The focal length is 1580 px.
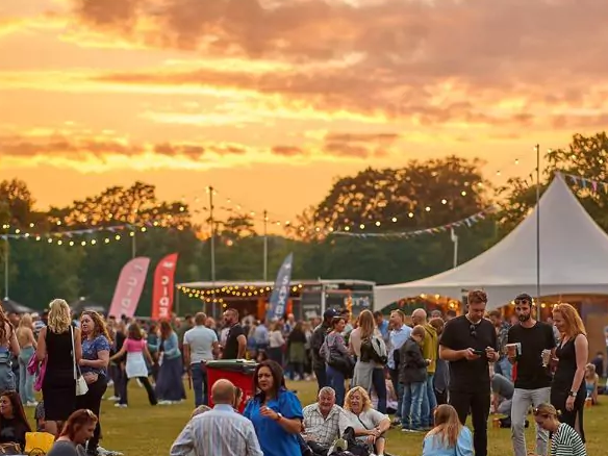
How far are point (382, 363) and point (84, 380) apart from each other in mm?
5967

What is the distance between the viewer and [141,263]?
48127mm

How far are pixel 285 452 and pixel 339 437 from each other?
452 cm

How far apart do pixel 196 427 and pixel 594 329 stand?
97.6 ft

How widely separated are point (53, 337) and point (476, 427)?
14.3 feet

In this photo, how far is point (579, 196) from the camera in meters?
69.0

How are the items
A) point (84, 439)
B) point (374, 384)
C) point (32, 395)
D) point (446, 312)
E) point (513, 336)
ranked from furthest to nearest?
1. point (446, 312)
2. point (32, 395)
3. point (374, 384)
4. point (513, 336)
5. point (84, 439)

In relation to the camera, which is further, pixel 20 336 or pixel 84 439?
pixel 20 336

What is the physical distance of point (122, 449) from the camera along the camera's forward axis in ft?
60.9

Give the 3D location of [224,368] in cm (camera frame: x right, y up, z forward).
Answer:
(-84, -147, 1661)

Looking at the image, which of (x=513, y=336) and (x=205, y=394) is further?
(x=205, y=394)

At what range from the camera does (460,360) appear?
14742 mm

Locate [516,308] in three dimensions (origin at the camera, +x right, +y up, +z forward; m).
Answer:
(1.99, -0.75, 14.65)

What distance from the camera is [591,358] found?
3953 centimetres

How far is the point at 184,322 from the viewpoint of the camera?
4269cm

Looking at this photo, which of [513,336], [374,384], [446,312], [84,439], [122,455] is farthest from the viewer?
[446,312]

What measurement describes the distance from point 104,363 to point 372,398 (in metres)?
6.62

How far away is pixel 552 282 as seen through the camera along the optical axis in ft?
132

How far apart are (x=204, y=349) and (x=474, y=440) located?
892 centimetres

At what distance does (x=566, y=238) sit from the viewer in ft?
137

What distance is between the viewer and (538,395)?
1418 centimetres

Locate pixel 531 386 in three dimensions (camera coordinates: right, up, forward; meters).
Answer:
(2.06, -1.44, 14.21)

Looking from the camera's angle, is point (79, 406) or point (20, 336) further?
point (20, 336)
